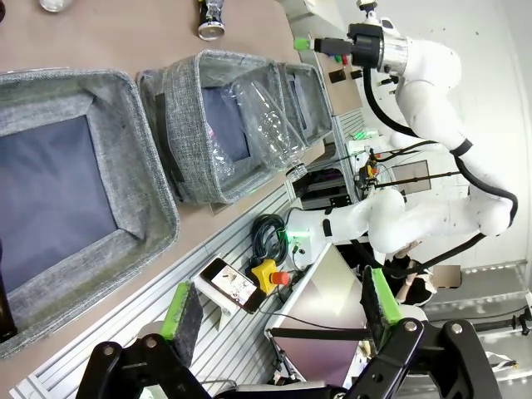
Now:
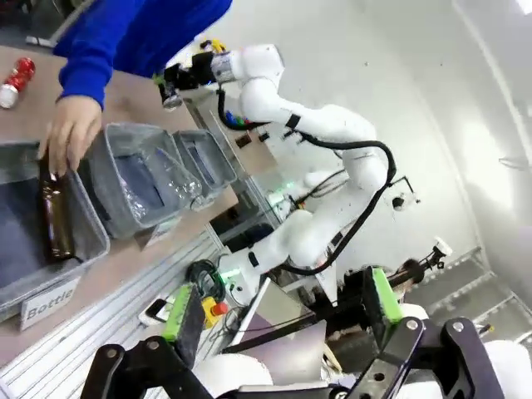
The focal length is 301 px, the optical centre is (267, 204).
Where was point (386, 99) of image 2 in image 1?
[489, 78]
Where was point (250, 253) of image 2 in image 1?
[325, 219]
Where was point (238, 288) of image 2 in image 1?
[301, 251]
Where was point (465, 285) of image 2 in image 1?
[500, 294]
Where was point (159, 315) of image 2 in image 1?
[215, 279]
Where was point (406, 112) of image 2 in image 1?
[505, 99]
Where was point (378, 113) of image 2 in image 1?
[477, 89]
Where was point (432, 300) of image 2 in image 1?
[466, 296]
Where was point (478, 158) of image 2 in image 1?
out of view
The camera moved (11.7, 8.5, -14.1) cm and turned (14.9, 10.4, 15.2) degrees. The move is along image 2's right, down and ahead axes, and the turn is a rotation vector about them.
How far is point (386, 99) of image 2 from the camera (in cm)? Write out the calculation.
In image 1: (489, 78)
Lens distortion: too large to triangulate
Depth by eye ≈ 304.7 cm
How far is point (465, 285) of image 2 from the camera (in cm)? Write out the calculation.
In image 1: (500, 294)
Lens distortion: too large to triangulate
Depth by eye ≈ 295.0 cm
